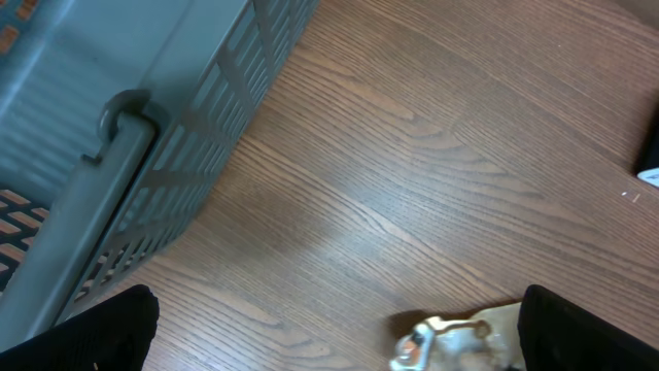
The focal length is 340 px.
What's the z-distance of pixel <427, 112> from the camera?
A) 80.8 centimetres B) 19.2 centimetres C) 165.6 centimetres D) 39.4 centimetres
D)
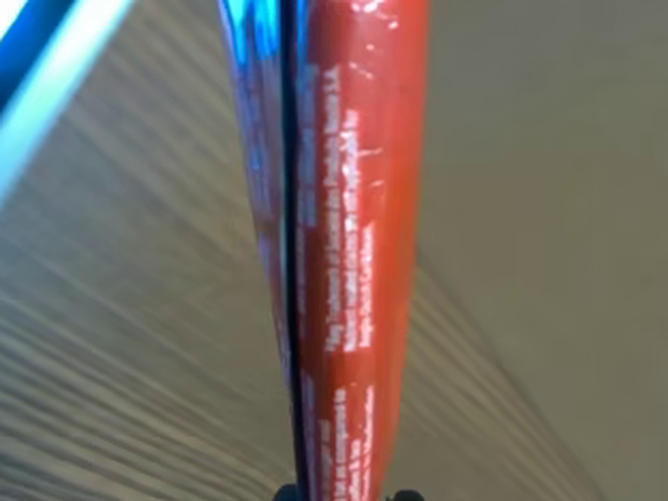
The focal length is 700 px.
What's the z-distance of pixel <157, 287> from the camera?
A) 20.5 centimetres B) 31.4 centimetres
A)
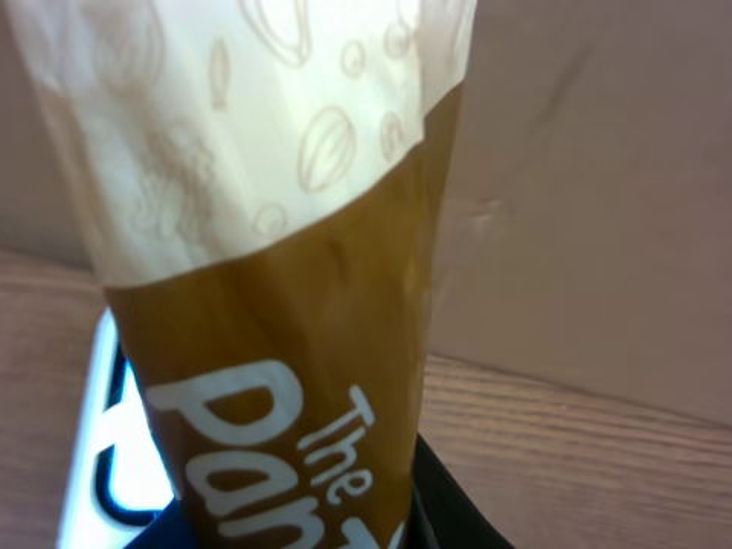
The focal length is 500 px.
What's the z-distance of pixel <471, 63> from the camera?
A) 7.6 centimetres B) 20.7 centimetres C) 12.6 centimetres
B)
